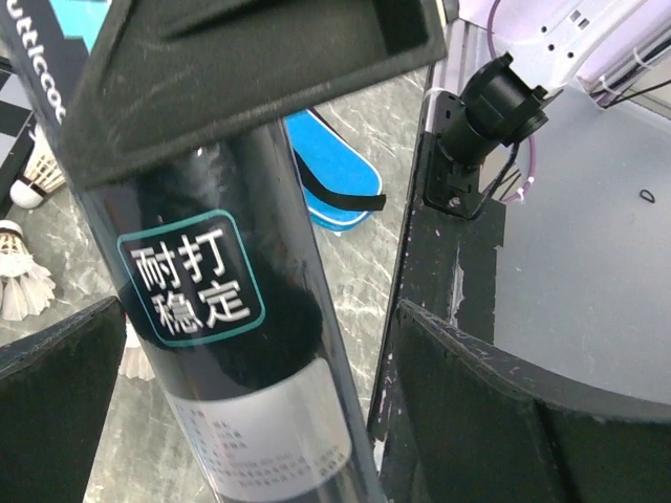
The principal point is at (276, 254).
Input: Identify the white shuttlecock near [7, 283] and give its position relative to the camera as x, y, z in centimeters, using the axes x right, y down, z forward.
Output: (-22.9, 2.5, 38.2)
